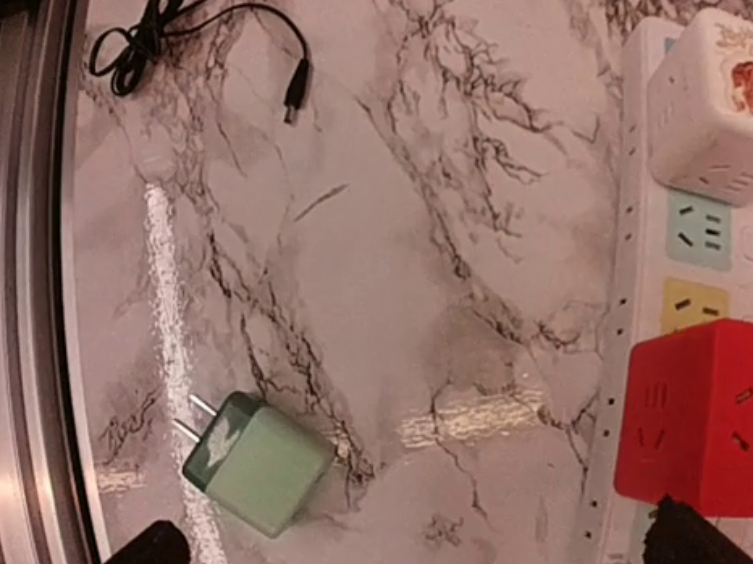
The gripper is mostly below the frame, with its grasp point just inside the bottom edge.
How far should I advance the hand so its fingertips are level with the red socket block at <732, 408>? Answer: approx. 47 millimeters
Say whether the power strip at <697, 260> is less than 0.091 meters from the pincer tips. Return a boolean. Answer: false
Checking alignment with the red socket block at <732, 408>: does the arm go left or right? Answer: right
